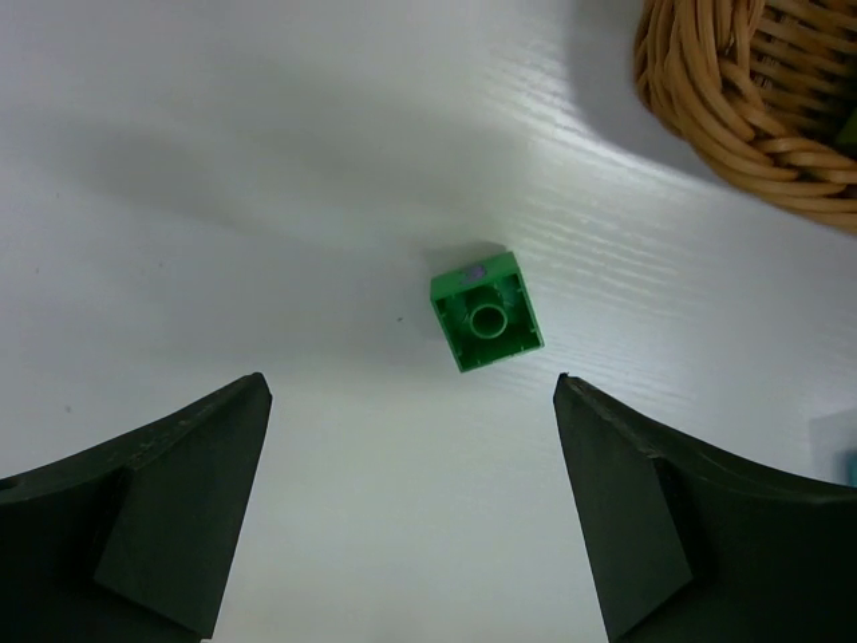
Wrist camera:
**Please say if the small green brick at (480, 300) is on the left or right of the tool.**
right

